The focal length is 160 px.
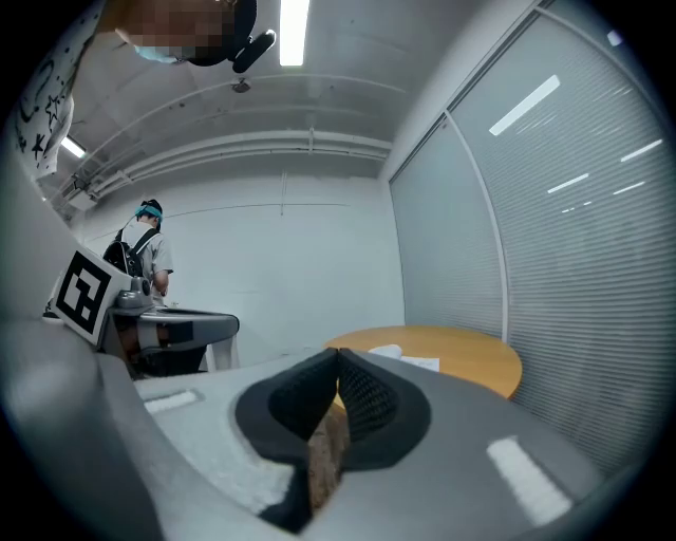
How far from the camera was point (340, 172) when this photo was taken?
221.3 cm

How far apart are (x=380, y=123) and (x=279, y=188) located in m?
1.885

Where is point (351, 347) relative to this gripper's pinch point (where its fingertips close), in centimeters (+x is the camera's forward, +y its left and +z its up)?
(72.1, -7.6, -37.9)

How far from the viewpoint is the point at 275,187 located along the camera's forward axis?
197.2 cm

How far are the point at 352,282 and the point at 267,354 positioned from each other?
132.0 cm

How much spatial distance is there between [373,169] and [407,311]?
220.8cm

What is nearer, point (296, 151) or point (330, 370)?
point (330, 370)

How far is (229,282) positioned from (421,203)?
7.472ft

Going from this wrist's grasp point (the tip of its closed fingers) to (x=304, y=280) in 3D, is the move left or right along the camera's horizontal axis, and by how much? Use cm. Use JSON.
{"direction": "left", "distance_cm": 39.2}

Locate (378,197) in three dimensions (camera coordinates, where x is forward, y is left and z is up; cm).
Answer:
(221.2, -59.3, 107.0)

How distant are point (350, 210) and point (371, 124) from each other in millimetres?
1613

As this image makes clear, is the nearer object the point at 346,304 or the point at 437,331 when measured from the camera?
the point at 437,331

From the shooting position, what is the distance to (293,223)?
76.16 inches

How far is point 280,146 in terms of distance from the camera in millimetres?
1601

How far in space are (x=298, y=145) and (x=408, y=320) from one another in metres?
2.451

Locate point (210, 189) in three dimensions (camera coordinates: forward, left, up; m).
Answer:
(1.795, 1.849, 1.148)

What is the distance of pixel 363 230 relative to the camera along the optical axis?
2.068 metres

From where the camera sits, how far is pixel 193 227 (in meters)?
1.682

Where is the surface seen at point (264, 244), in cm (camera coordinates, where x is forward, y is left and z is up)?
(182.5, 90.2, 29.8)

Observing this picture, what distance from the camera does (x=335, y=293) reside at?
1.867 m

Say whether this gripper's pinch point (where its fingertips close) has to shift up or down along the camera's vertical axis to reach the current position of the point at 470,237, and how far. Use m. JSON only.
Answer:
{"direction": "up", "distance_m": 0.272}

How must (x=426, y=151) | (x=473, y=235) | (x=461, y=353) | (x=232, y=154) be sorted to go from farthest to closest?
1. (x=232, y=154)
2. (x=426, y=151)
3. (x=473, y=235)
4. (x=461, y=353)

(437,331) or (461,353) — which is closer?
(461,353)

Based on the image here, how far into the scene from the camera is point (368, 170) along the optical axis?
7.568 feet

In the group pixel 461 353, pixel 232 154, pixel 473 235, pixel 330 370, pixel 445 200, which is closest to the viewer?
pixel 330 370

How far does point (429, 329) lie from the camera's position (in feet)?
3.340

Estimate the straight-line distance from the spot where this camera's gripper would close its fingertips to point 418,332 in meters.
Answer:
1.102
